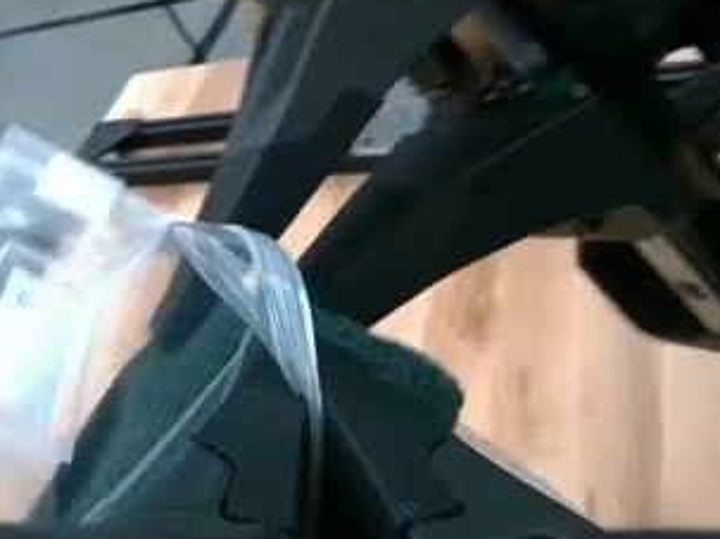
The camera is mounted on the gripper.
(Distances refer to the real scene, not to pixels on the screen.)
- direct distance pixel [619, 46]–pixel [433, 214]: 40 mm.
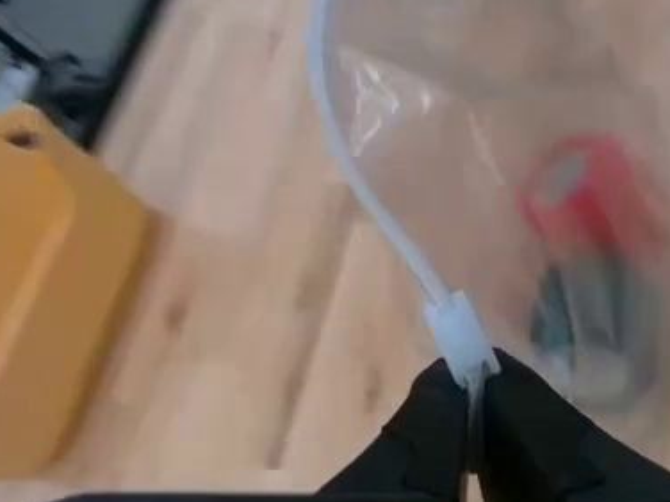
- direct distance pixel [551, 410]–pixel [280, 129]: 437 mm.
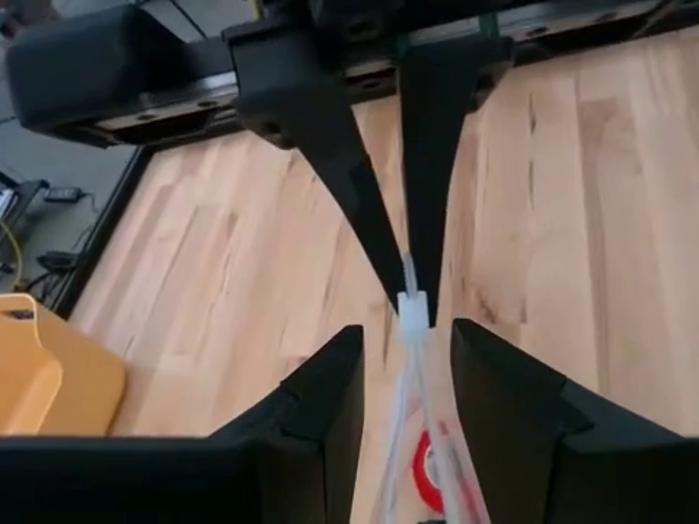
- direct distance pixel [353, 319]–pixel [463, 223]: 129 mm.
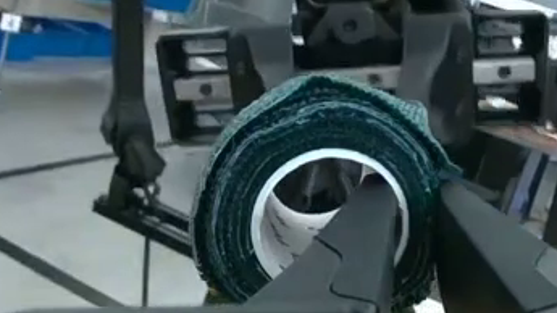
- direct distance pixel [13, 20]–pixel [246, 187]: 3689 mm.
